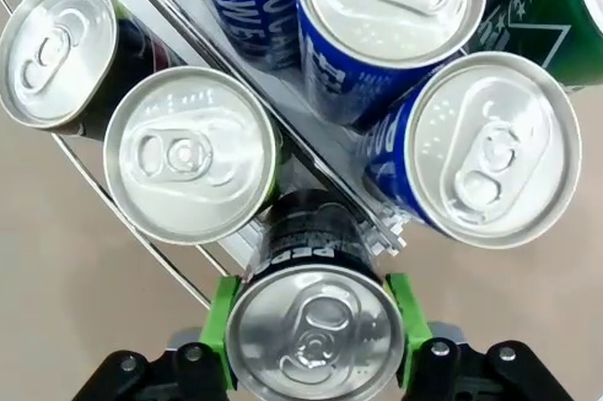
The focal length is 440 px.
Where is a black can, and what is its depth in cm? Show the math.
Pixel: (316, 332)
Edge pixels: (246, 278), (402, 336)
Size in pixels = √((402 - 246)² + (336 - 278)²) = 166 px
True size ≈ 4.4 cm
Depth = focal length × true size / size in pixels = 440 × 4.4 / 166 = 11.7 cm
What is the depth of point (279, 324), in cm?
11.1
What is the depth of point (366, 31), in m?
0.110
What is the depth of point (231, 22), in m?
0.169
